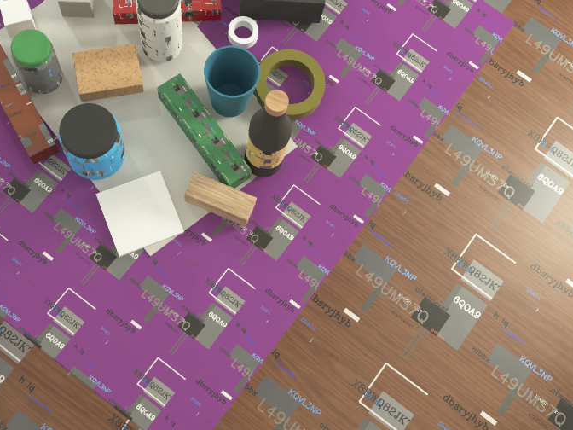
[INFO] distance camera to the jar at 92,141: 1.14 m
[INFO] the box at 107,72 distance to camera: 1.25 m
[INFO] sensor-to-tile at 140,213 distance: 1.22 m
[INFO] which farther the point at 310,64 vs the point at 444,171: the point at 444,171
